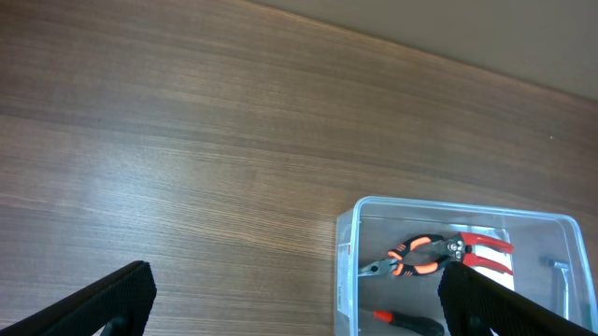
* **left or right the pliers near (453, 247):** right
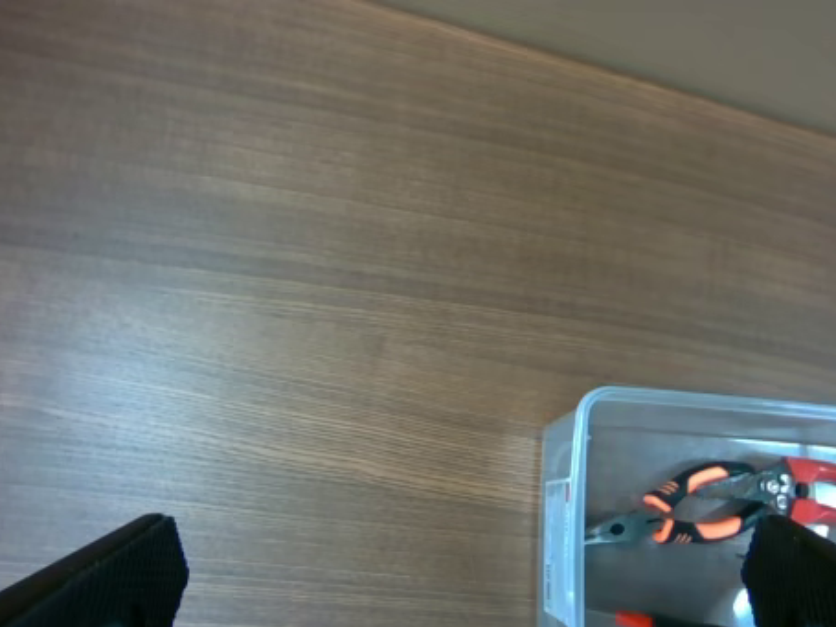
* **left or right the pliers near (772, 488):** right
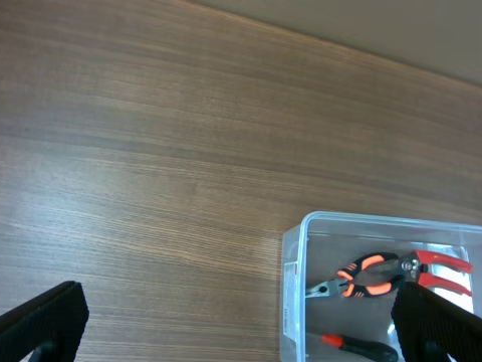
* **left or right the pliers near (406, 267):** right
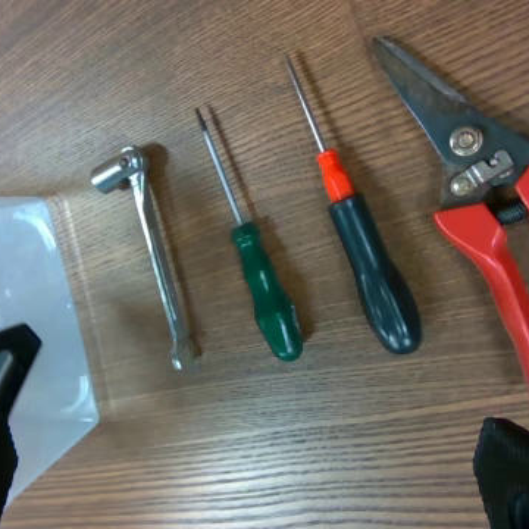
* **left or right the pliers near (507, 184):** right
